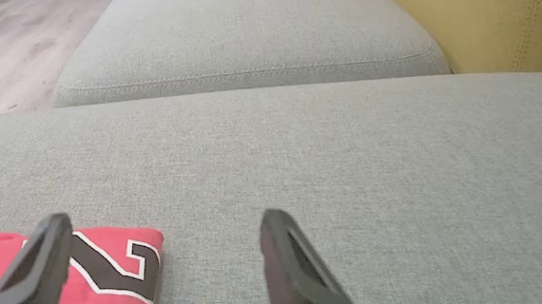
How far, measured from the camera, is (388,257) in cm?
26.1

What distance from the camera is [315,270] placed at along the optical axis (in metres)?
0.092

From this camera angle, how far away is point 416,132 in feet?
1.242

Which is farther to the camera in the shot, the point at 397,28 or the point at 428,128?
the point at 397,28

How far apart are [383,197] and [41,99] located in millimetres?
1426

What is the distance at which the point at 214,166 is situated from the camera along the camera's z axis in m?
0.332

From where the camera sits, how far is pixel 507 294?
0.246m

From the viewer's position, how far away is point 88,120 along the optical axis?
41.7 cm

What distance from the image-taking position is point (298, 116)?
0.407 m

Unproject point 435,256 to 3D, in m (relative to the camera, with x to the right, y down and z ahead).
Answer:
(0.084, 0.055, 0.265)

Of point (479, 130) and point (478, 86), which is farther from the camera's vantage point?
point (478, 86)

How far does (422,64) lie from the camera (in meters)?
0.666

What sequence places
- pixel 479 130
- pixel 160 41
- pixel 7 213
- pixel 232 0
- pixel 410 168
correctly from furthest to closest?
pixel 232 0, pixel 160 41, pixel 479 130, pixel 410 168, pixel 7 213

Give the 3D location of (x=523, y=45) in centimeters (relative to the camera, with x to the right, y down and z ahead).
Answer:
(28.0, -12.0, 61.6)

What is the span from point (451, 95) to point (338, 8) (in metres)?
0.355

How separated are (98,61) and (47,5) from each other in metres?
2.418

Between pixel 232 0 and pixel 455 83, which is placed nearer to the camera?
pixel 455 83

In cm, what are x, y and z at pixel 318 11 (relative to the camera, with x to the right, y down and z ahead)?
(6.4, -20.5, 74.0)

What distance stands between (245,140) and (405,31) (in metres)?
0.416

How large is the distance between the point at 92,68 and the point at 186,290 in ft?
1.626

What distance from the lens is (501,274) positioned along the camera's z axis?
0.256 m

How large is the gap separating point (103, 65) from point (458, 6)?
48.3cm

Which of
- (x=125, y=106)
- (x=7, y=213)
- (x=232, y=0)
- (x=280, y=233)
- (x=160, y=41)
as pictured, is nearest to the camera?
(x=280, y=233)
